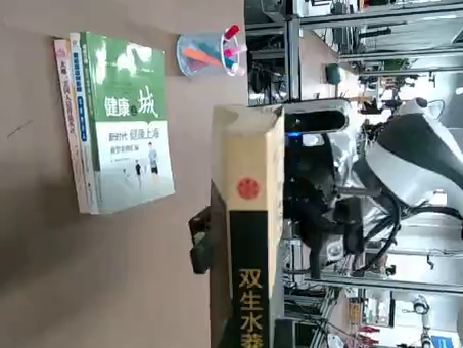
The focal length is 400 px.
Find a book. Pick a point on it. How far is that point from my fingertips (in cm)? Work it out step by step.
Where the fingertips would meet: pixel (260, 340), depth ≈ 15.6 cm
Book: pixel (62, 46), depth ≈ 50.5 cm
Forward = object depth − fingertip depth = 50.5 − 15.6 = 34.9 cm
Right of the fingertips ≈ -27.3 cm
Down from the fingertips ≈ -26.2 cm
Straight-line distance = √(forward² + right² + down²) = √(34.9² + (-27.3)² + (-26.2)²) = 51.5 cm
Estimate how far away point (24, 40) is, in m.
0.46
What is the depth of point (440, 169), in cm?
42.7
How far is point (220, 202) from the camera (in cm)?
10.5
